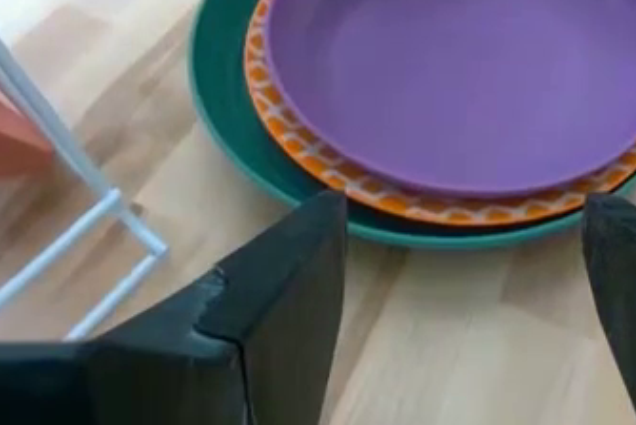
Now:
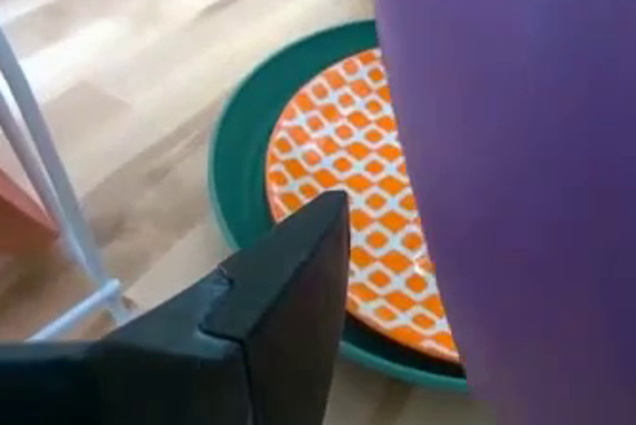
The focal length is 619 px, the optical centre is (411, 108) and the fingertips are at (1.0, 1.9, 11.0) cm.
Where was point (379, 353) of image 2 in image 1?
[373, 225]
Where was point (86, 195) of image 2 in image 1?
[84, 114]
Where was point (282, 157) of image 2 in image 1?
[260, 53]
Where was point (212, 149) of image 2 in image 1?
[190, 60]
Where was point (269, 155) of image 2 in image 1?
[246, 53]
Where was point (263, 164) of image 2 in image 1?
[242, 63]
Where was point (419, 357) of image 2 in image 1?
[409, 223]
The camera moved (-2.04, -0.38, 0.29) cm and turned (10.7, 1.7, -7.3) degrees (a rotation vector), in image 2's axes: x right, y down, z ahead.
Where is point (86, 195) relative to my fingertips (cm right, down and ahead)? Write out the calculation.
In image 1: (84, 114)
Lens distortion: small
With the camera's turn undone = (84, 114) rotated by (-10.7, -1.7, 7.3) degrees = (50, 187)
Parallax in x = 50 - 86 = -36 px
Pixels from centre = 50 - 411 = -361 px
Depth = (focal length * move right - pixels from centre * move ahead) / parallax = (619 * (-2.04) - (-361) * 0.29) / (-36) = (-1262.76 - (-104.69)) / (-36) = -1158.07 / (-36) = 32.2 cm
Right of the camera = (x - centre x) * depth / focal length = (86 - 411) * 32.2 / 619 = -16.9 cm
Down from the camera = (y - centre y) * depth / focal length = (195 - 108) * 32.2 / 619 = 4.5 cm
From the fingertips = (right, down, depth) - fingertips = (-16.9, 4.5, 32.2) - (1.0, 1.9, 11.0) = (-17.9, 2.6, 21.2) cm
Between the fingers? no
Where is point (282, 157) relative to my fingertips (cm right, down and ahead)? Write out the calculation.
In image 1: (260, 53)
Lens distortion: small
With the camera's turn undone = (260, 53) rotated by (-10.7, -1.7, 7.3) degrees = (242, 149)
Parallax in x = 242 - 282 = -40 px
Pixels from centre = 242 - 411 = -169 px
Depth = (focal length * move right - pixels from centre * move ahead) / parallax = (619 * (-2.04) - (-169) * 0.29) / (-40) = (-1262.76 - (-49.01)) / (-40) = -1213.75 / (-40) = 30.3 cm
Right of the camera = (x - centre x) * depth / focal length = (282 - 411) * 30.3 / 619 = -6.3 cm
Down from the camera = (y - centre y) * depth / focal length = (157 - 108) * 30.3 / 619 = 2.4 cm
From the fingertips = (right, down, depth) - fingertips = (-6.3, 2.4, 30.3) - (1.0, 1.9, 11.0) = (-7.3, 0.5, 19.3) cm
Between the fingers? no
